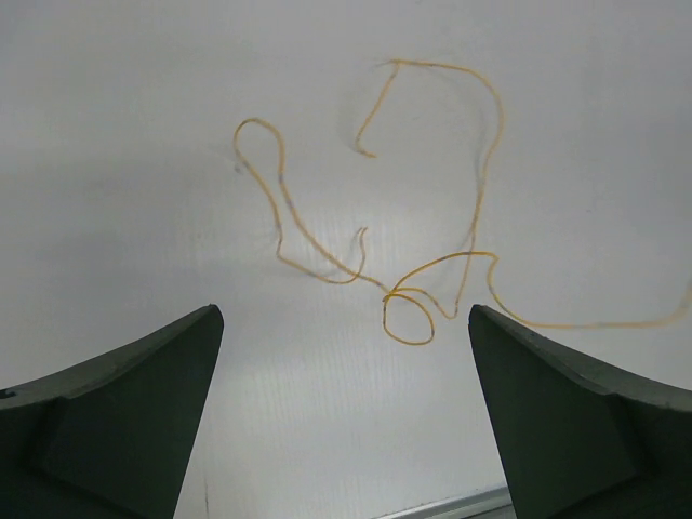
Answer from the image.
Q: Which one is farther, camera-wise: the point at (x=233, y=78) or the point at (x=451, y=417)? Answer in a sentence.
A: When the point at (x=233, y=78) and the point at (x=451, y=417) are compared by camera distance, the farther is the point at (x=451, y=417).
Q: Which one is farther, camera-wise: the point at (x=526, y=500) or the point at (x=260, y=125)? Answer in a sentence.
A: When the point at (x=526, y=500) and the point at (x=260, y=125) are compared by camera distance, the farther is the point at (x=260, y=125).
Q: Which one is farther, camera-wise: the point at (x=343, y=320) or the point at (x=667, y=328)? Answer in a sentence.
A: When the point at (x=343, y=320) and the point at (x=667, y=328) are compared by camera distance, the farther is the point at (x=667, y=328).
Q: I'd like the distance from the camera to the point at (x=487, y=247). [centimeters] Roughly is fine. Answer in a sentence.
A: The camera sees the point at (x=487, y=247) at a depth of 34 cm.
